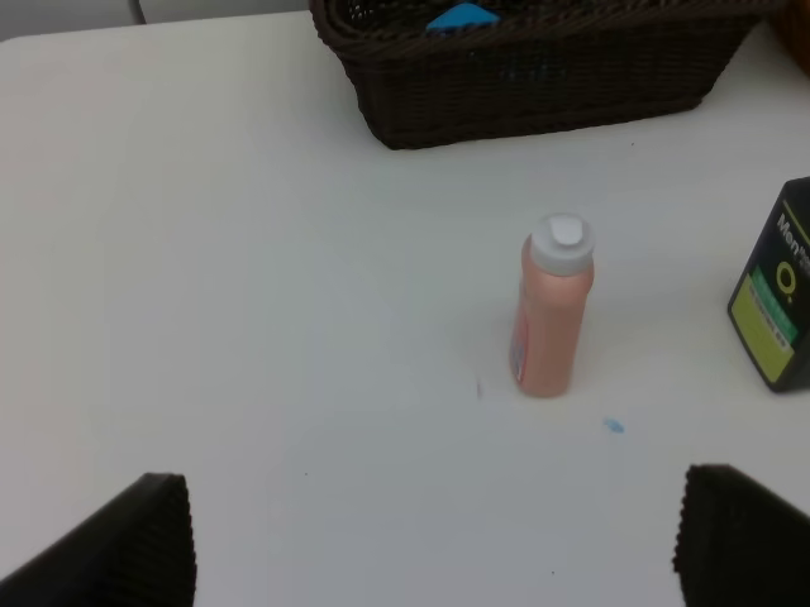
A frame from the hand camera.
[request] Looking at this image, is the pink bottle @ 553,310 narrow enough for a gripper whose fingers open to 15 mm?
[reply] no
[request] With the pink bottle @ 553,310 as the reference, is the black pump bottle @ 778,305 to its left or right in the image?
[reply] right
